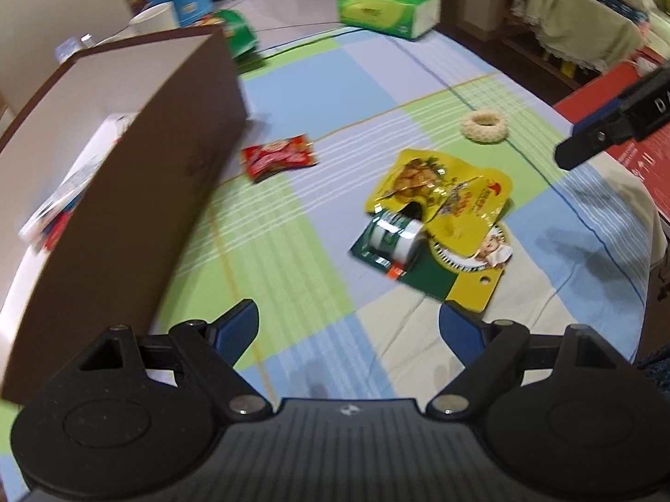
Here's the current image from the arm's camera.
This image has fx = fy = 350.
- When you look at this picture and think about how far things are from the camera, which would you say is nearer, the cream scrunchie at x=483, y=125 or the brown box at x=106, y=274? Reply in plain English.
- Comparing the cream scrunchie at x=483, y=125 with the brown box at x=106, y=274, the nearer to the camera is the brown box.
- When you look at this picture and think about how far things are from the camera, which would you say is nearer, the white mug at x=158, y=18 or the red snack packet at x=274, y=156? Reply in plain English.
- Comparing the white mug at x=158, y=18 with the red snack packet at x=274, y=156, the nearer to the camera is the red snack packet.
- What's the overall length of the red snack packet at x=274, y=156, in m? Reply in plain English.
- The physical length of the red snack packet at x=274, y=156 comes to roughly 0.067 m.
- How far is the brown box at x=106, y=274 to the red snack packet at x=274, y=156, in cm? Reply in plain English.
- distance from the brown box at x=106, y=274 to the red snack packet at x=274, y=156 is roughly 18.0 cm
